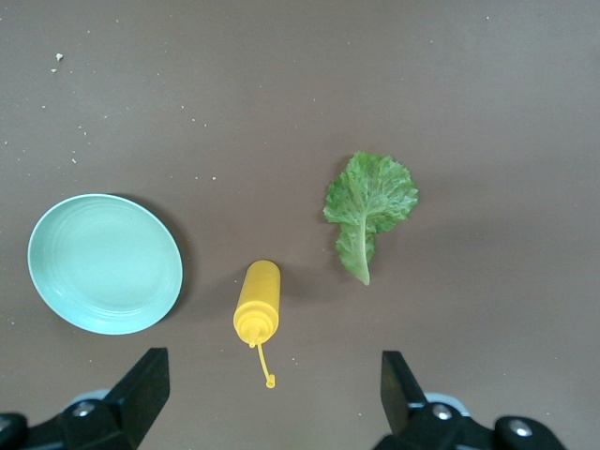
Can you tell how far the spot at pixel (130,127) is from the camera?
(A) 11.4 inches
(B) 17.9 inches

(B) 17.9 inches

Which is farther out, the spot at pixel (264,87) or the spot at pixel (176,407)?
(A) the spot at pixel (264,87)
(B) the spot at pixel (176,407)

(B) the spot at pixel (176,407)

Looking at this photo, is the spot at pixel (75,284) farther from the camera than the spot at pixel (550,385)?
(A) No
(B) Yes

(A) No

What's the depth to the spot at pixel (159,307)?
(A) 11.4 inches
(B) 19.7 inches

(B) 19.7 inches

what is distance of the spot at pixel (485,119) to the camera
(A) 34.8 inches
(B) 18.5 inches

(B) 18.5 inches

